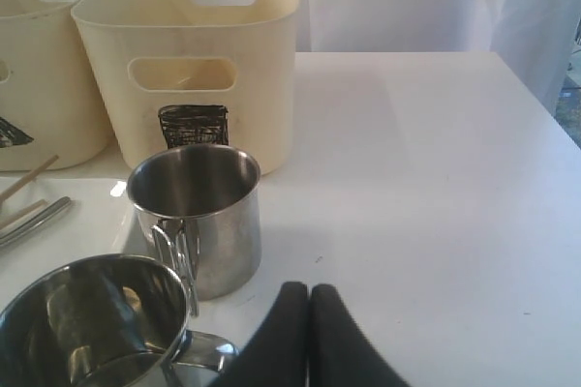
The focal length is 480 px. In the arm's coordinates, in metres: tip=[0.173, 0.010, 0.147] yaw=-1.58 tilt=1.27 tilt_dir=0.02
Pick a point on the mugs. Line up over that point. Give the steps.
Mugs: pixel (199, 218)
Going straight down, the gripper lands: below the image
Gap right in the image ≈ -0.072 m
Gap up in the image ≈ 0.153 m
Image right, in the arm's axes = (cos(yaw), sin(yaw)) = (cos(-1.58), sin(-1.58)) = (-0.009, -1.000)
Image up, in the arm's axes = (-sin(yaw), cos(yaw)) = (1.000, -0.009)
Move = gap right × image right + gap up × image up = -0.072 × (-0.009, -1.000) + 0.153 × (1.000, -0.009) = (0.154, 0.071) m
Target = tip + move = (0.173, 0.010) + (0.154, 0.071) = (0.327, 0.081) m
Length of the move = √(0.154² + 0.071²) = 0.170 m
Lined up before moving (within 0.02 m)? 0.170 ≥ 0.02, so no
